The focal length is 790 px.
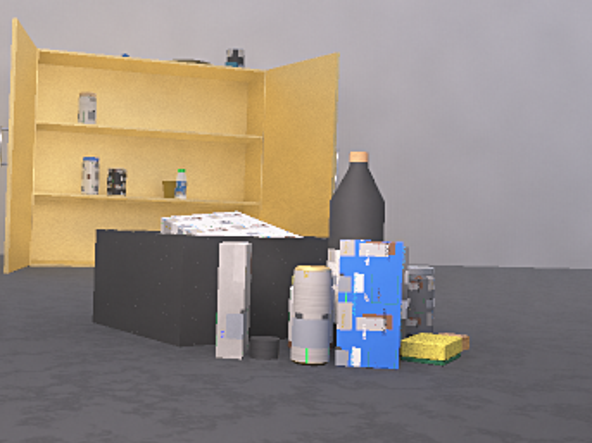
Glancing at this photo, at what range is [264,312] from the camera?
1280mm

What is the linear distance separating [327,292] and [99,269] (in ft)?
1.660

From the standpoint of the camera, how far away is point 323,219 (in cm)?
285.3

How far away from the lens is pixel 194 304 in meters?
1.191

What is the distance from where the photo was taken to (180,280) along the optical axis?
3.870 ft

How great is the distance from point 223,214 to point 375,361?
1.682 feet

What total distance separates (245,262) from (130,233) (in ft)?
0.974

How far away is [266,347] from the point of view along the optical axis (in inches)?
43.31

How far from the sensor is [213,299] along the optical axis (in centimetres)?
121.4

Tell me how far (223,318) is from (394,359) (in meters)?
0.241

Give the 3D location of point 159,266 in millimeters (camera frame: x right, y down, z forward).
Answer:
(-215, 72, 1228)

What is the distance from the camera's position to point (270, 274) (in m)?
1.285

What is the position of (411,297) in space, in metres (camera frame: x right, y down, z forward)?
(0.204, 0.135, 1.401)

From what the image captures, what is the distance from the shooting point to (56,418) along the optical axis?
72.9 centimetres
